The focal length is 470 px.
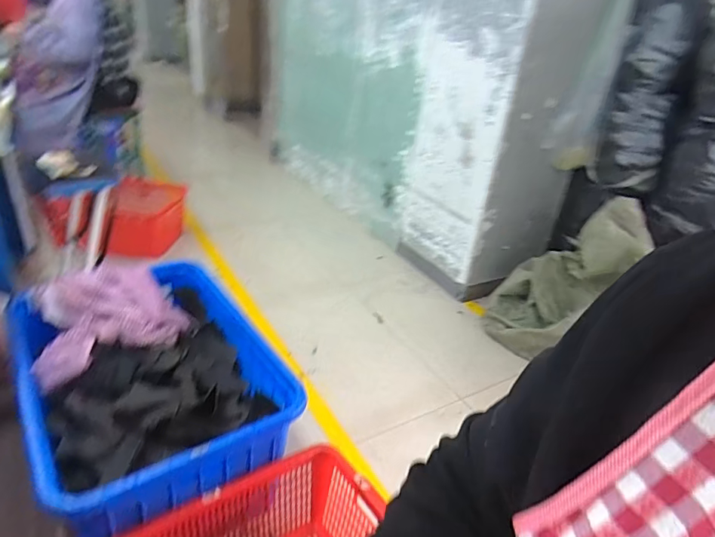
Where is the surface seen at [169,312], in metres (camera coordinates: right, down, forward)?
(-0.552, 0.129, 1.389)

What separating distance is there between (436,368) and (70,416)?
1176 mm

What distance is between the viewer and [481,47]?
1.765 m

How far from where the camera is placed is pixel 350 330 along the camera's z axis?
6.224 feet

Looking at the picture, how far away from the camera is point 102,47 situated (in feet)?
7.692

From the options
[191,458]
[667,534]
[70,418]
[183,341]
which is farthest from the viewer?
[183,341]

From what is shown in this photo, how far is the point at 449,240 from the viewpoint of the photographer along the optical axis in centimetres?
217.9

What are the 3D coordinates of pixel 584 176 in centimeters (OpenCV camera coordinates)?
(97.9, -39.9, 204.6)

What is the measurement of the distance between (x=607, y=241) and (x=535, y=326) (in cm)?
43.2

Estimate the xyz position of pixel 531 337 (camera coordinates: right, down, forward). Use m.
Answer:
(0.641, 0.254, 1.746)

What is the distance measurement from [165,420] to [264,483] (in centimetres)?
25.6

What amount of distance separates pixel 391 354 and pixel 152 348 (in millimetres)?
871

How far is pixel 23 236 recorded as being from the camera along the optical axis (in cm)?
204.7

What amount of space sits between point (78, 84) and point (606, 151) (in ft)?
8.391

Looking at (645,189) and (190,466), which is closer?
(190,466)

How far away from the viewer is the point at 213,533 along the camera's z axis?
1012 mm

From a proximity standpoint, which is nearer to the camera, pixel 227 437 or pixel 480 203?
pixel 227 437

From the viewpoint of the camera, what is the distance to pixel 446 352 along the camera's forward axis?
1847 millimetres

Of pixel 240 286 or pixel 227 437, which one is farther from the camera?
pixel 240 286

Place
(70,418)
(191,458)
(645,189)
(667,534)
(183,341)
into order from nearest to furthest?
1. (667,534)
2. (191,458)
3. (70,418)
4. (183,341)
5. (645,189)

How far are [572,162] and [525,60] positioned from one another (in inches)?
20.19

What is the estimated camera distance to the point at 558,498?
0.687 feet

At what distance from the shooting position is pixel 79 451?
3.305ft
